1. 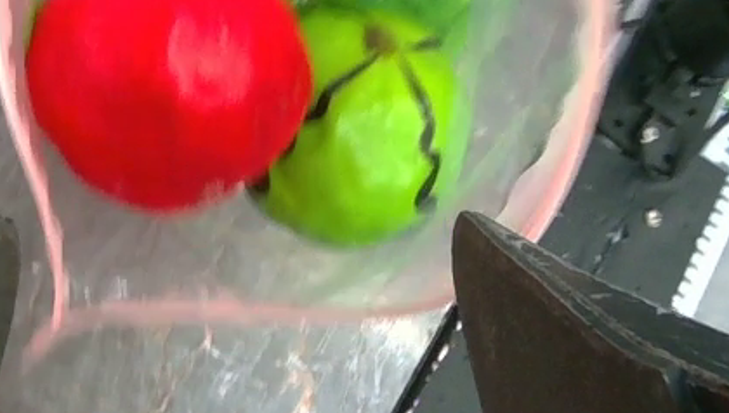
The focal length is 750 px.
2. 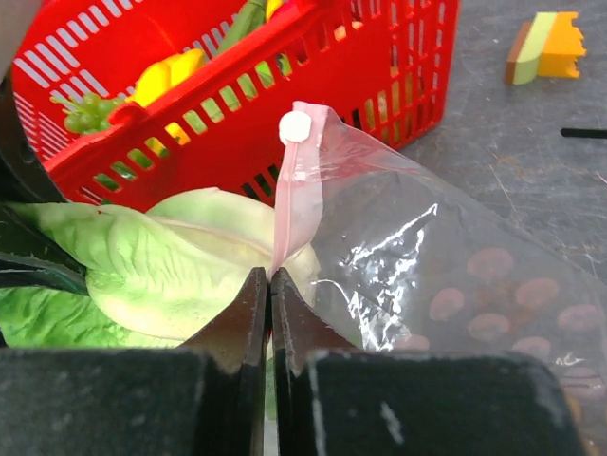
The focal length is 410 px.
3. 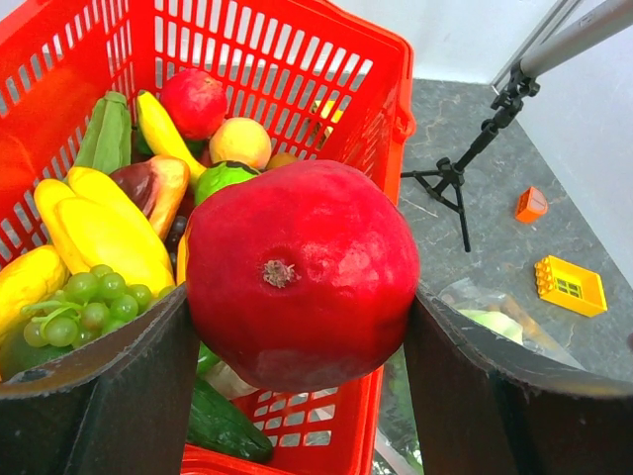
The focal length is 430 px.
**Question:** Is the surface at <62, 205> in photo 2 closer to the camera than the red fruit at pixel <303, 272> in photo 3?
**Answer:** no

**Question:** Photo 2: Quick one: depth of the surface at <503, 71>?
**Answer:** 19.3 inches

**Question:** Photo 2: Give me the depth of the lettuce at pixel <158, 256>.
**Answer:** 6.2 inches

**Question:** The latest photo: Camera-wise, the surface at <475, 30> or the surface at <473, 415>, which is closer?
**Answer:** the surface at <473, 415>

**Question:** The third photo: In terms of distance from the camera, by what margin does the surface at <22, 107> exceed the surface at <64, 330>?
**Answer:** 2.4 inches

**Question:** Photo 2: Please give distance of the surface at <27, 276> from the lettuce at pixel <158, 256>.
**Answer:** 2.4 inches

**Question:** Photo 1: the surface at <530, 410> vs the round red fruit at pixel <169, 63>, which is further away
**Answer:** the round red fruit at pixel <169, 63>

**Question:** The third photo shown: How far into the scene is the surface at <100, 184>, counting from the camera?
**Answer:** 14.8 inches

